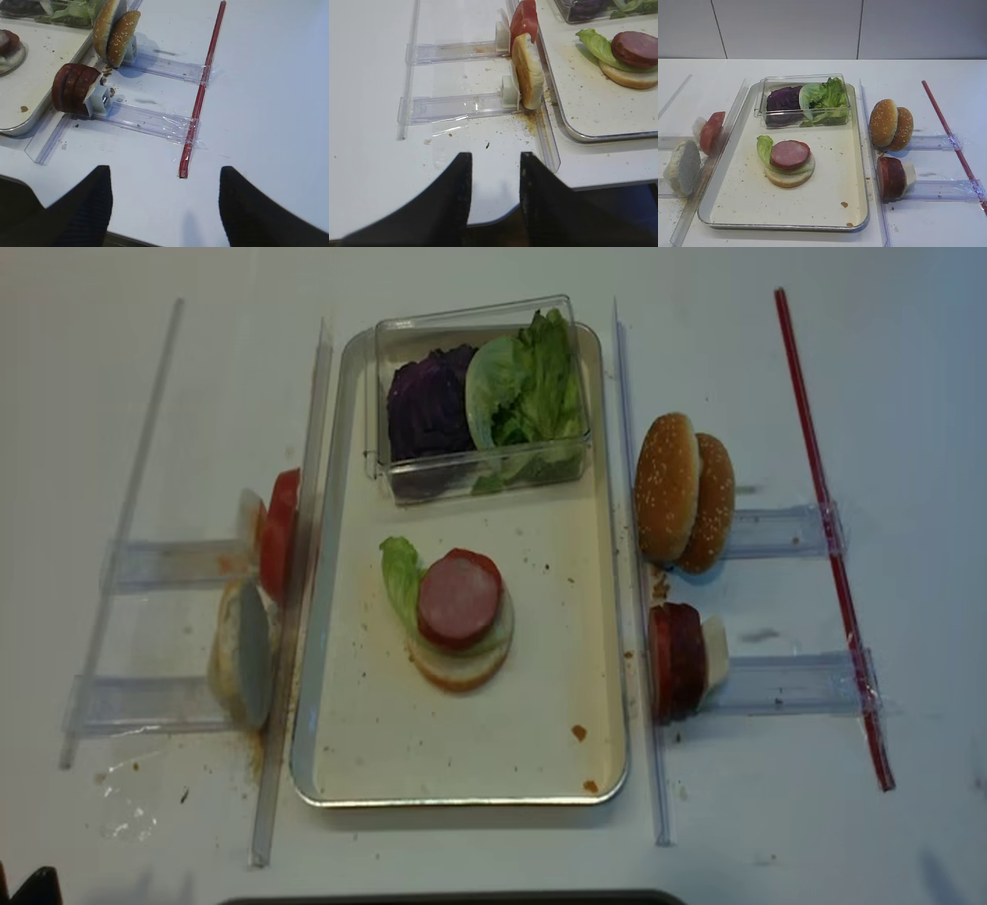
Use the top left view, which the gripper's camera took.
A gripper closing on the sesame bun halves seen at (115, 32) needs an opening of about 3.0 cm.
The spare meat patties seen at (75, 88) is roughly 4.5 cm across.
A ruler laid along the sesame bun halves seen at (115, 32) would read about 7.8 cm.
The spare meat patties seen at (75, 88) lies at a distance from the sesame bun halves seen at (115, 32) of about 9.3 cm.
